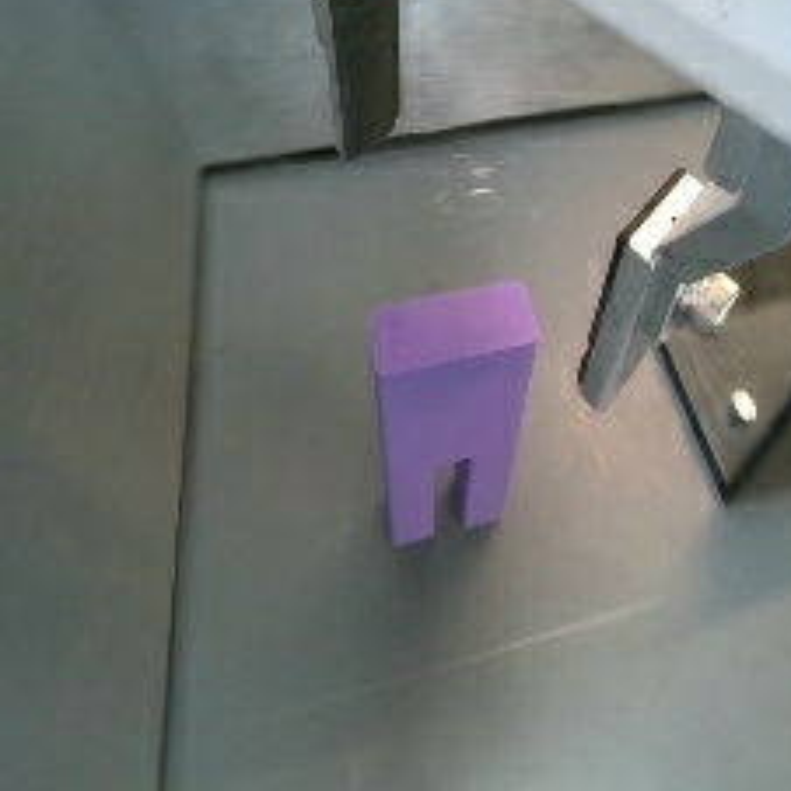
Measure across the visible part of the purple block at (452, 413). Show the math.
Real span ≈ 5.1 cm
Endpoints: (379, 421), (521, 406)
Span in pixels = sqrt((521 - 379)^2 + (421 - 406)^2) = 143 px
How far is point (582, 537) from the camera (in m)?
0.250
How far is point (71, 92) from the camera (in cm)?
28.7
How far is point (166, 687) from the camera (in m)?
0.212
